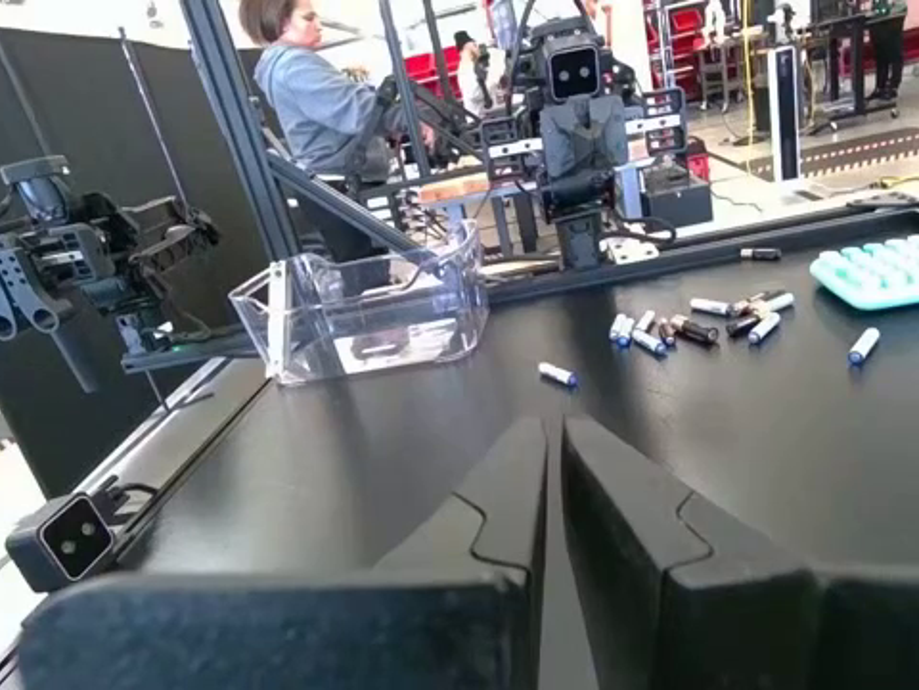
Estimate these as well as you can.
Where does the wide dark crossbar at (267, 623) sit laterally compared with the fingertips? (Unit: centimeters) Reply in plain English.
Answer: Seen from the wrist camera, the wide dark crossbar at (267, 623) is offset from the fingertips by 2.3 cm to the left.
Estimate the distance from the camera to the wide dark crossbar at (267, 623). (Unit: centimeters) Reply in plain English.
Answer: By my estimate, the wide dark crossbar at (267, 623) is 3.4 cm from the camera.
